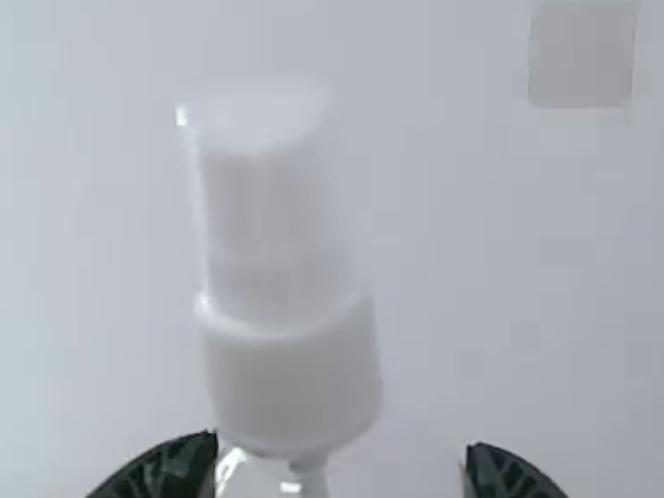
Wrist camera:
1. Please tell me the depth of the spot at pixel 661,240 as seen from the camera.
about 17.9 inches
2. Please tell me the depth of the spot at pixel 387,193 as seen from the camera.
about 19.8 inches
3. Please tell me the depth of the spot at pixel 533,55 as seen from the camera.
about 18.4 inches
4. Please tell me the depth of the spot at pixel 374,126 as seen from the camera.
about 19.6 inches
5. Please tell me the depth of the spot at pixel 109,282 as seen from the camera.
about 22.9 inches
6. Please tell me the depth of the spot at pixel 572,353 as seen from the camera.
about 19.0 inches
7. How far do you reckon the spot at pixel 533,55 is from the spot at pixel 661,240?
about 5.1 inches
